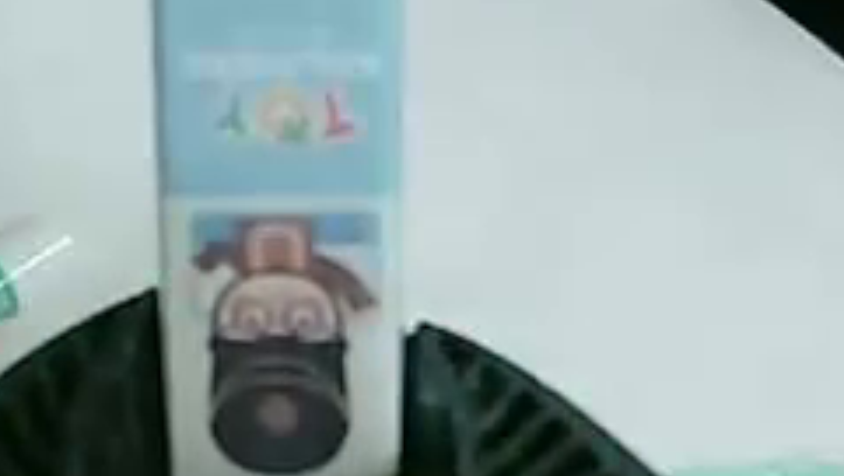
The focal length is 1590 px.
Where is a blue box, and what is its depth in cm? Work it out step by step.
Pixel: (274, 103)
Edge pixels: (162, 339), (397, 339)
Span in the image = 397 - 162 = 235 px
Real span ≈ 1.9 cm
Distance = focal length × real span / span in the image = 1590 × 1.9 / 235 = 12.9 cm
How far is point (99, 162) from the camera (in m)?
0.460
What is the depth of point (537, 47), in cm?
52.3
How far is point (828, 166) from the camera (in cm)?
51.2
